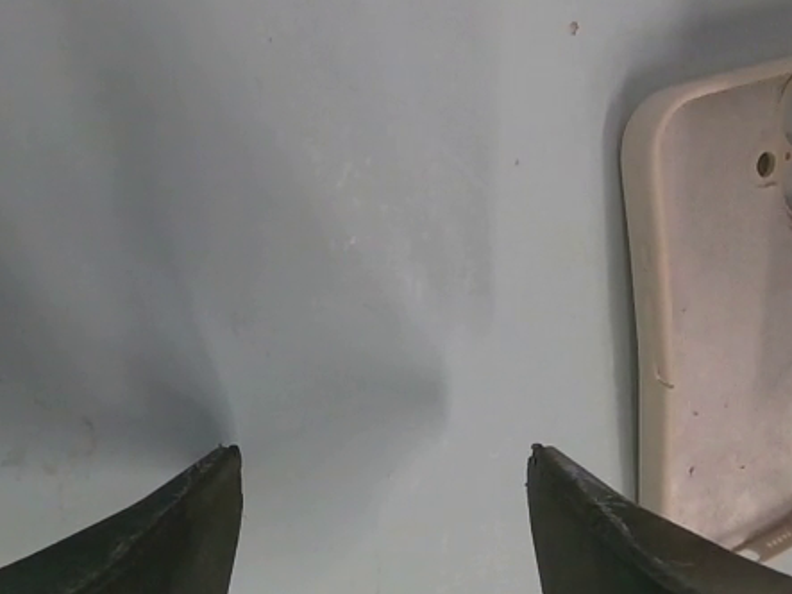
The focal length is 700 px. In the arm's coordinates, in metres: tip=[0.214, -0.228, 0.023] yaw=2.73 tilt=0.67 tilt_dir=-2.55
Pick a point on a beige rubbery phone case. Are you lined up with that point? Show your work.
Beige rubbery phone case: pixel (749, 285)
Spot straight below the gripper: (357, 432)
Error right in the picture ≈ 0.117 m
Error up in the picture ≈ 0.025 m
Picture right, in the arm's axes = (cos(yaw), sin(yaw)) = (cos(2.73), sin(2.73)) = (-0.916, 0.400)
Picture up, in the arm's axes = (-sin(yaw), cos(yaw)) = (-0.400, -0.916)
Move = error right * picture right + error up * picture up = 0.117 * (-0.916, 0.400) + 0.025 * (-0.400, -0.916) = (-0.117, 0.024) m
Goal = tip + move = (0.214, -0.228) + (-0.117, 0.024) = (0.097, -0.204) m
Distance to move = sqrt((-0.117)^2 + 0.024^2) = 0.119 m
Lined up (within 0.02 m)? 0.119 >= 0.02, so no
